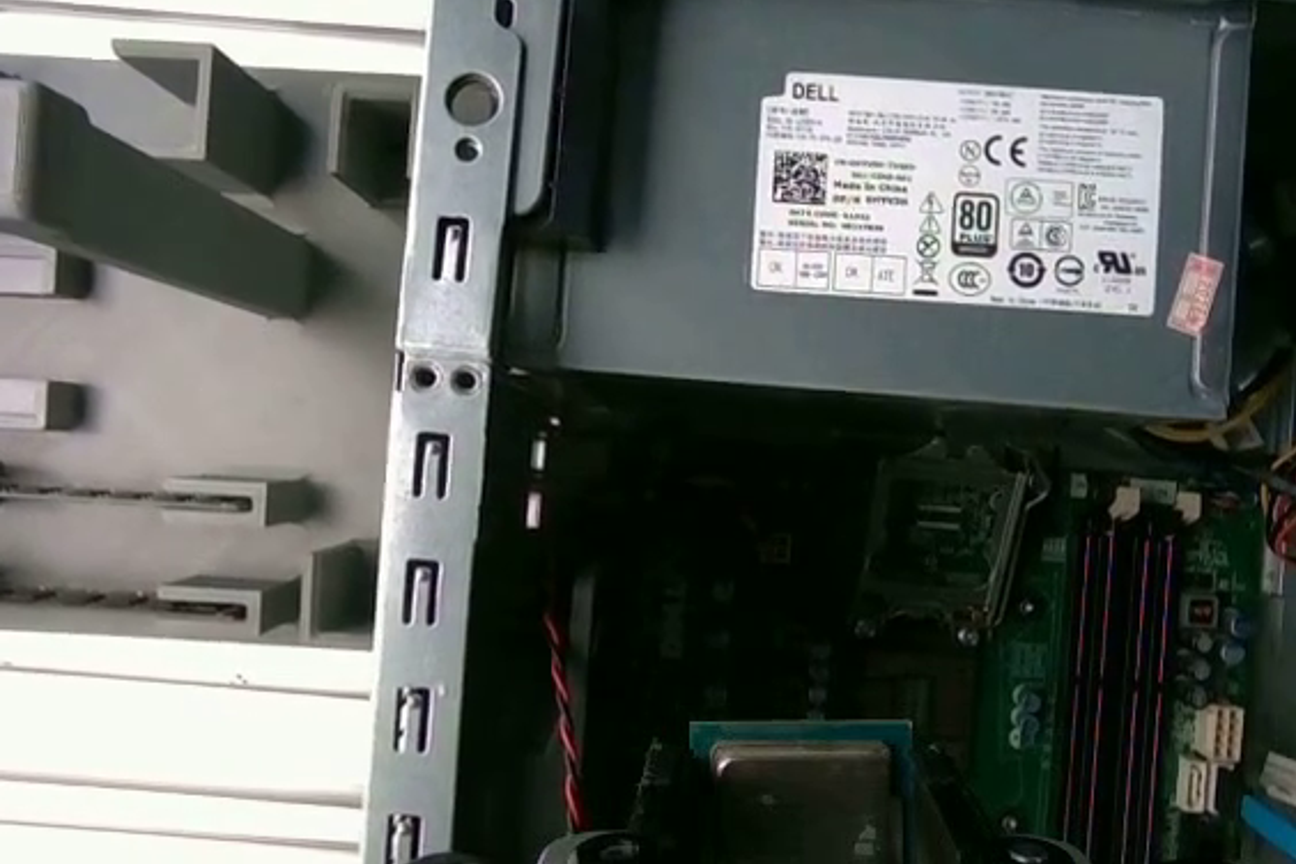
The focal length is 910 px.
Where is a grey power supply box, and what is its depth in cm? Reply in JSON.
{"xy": [931, 191], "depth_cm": 17.3}
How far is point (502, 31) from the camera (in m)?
0.16
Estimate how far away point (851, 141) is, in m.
0.17
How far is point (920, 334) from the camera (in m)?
0.17
